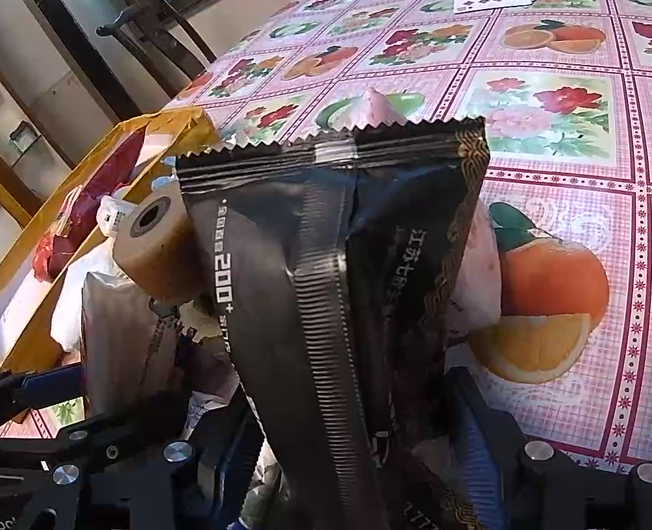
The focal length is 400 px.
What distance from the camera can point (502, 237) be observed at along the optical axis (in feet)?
0.522

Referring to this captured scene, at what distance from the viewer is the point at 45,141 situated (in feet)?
5.319

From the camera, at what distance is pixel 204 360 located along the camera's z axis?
172 mm

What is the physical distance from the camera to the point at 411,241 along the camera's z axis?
71 millimetres

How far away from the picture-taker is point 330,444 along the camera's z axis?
0.073 meters

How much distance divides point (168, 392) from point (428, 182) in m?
0.129

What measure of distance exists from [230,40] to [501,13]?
5.390ft

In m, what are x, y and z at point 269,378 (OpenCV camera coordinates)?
(-0.011, 0.022, 0.074)

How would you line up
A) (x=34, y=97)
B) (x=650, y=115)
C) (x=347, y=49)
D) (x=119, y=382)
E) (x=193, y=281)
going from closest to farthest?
1. (x=193, y=281)
2. (x=119, y=382)
3. (x=650, y=115)
4. (x=347, y=49)
5. (x=34, y=97)

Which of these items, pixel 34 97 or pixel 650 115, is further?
pixel 34 97

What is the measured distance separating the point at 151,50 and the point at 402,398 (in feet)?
5.097

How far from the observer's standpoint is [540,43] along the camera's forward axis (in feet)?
0.807

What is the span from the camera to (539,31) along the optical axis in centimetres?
26.1

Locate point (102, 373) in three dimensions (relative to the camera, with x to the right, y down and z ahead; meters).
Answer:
(-0.081, 0.039, 0.125)

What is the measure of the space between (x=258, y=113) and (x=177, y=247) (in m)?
0.309

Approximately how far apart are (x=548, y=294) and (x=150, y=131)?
1.460ft

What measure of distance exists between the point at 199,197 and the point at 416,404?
0.069 metres

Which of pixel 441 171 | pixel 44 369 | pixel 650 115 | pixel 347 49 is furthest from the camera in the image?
pixel 347 49

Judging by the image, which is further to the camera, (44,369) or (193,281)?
(44,369)

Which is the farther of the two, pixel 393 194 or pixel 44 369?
pixel 44 369

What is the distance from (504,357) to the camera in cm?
12.8

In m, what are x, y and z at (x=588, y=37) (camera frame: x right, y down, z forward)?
(0.203, -0.183, 0.228)

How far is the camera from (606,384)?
10.4 centimetres
